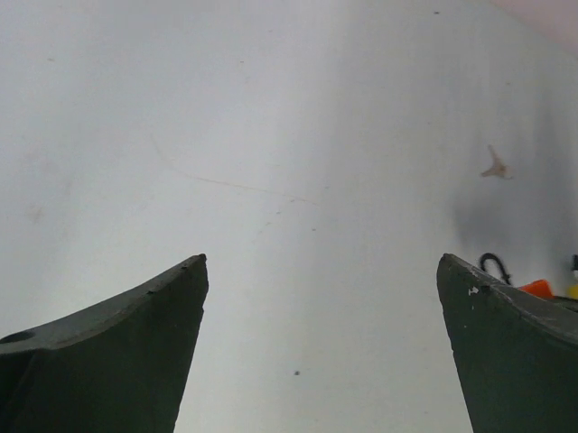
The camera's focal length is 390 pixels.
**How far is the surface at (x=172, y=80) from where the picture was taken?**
36.2 centimeters

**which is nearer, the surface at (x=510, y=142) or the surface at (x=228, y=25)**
The surface at (x=228, y=25)

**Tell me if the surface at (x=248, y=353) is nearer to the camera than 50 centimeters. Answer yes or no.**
Yes

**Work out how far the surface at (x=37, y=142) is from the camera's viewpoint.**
31.5 centimeters

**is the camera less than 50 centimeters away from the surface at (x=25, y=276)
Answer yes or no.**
Yes

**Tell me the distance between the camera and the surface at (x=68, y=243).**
31.0 centimeters

